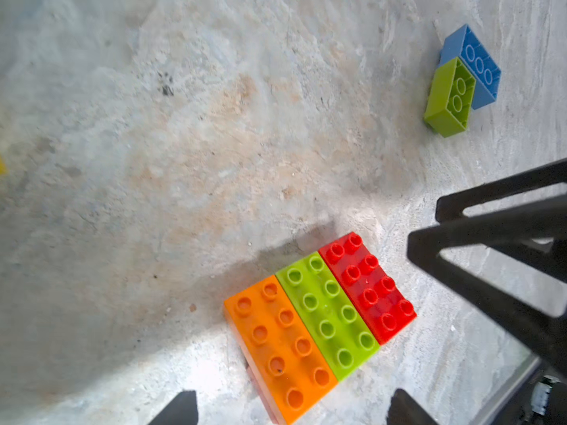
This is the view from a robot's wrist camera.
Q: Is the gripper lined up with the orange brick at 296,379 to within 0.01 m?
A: Nope
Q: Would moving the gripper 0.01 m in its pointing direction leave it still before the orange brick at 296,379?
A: Yep
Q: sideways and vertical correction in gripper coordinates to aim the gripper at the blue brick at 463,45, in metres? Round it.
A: Right by 0.15 m, up by 0.13 m
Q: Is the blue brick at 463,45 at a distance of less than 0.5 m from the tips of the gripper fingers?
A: Yep
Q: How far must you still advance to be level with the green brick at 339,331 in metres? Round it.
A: 0.05 m
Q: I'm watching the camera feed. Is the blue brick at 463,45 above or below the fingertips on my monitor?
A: Above
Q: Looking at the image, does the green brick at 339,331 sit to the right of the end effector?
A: Yep
